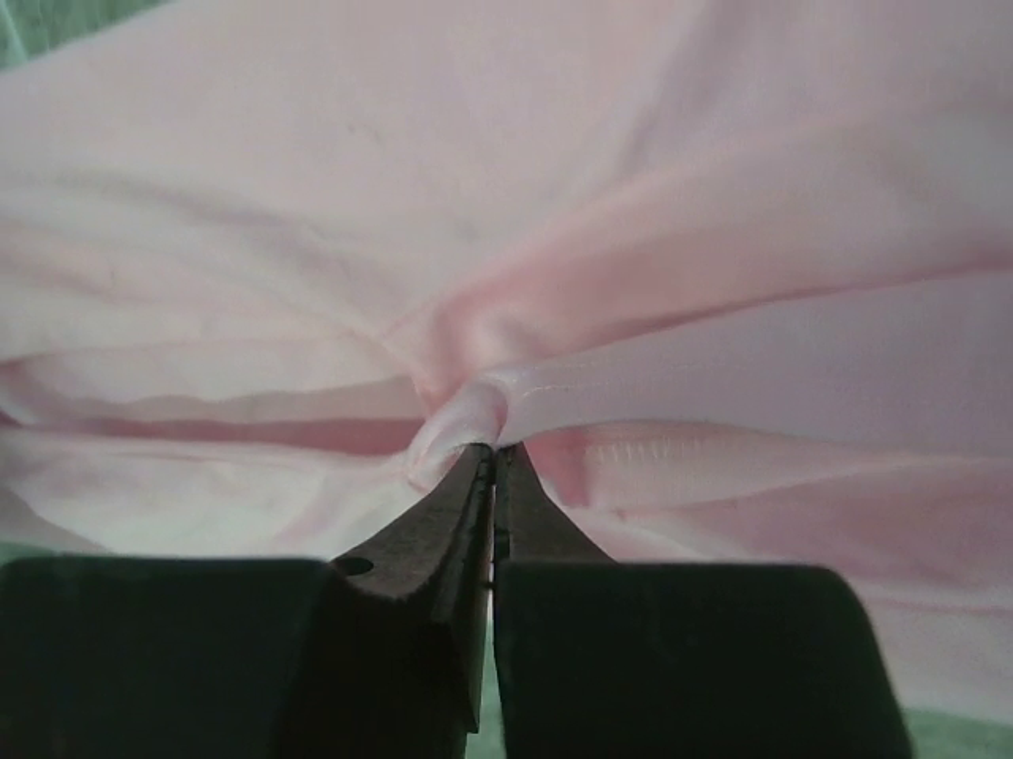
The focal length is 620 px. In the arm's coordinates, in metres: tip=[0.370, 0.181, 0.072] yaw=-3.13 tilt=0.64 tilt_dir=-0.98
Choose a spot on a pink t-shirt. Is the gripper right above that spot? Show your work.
Pink t-shirt: pixel (475, 415)
Where the gripper would land: (551, 397)
Error right in the image ≈ -0.022 m
Error up in the image ≈ -0.007 m
Image right, in the arm's axes = (cos(yaw), sin(yaw)) = (cos(-3.13), sin(-3.13)) = (-1.000, -0.012)
Image up, in the arm's axes = (-sin(yaw), cos(yaw)) = (0.012, -1.000)
Move = error right × image right + error up × image up = -0.022 × (-1.000, -0.012) + (-0.007) × (0.012, -1.000) = (0.022, 0.007) m
New position = tip + move = (0.370, 0.181) + (0.022, 0.007) = (0.392, 0.188) m
Length of the move = √(0.022² + 0.007²) = 0.023 m
Lined up (within 0.02 m)? 0.023 ≥ 0.02, so no
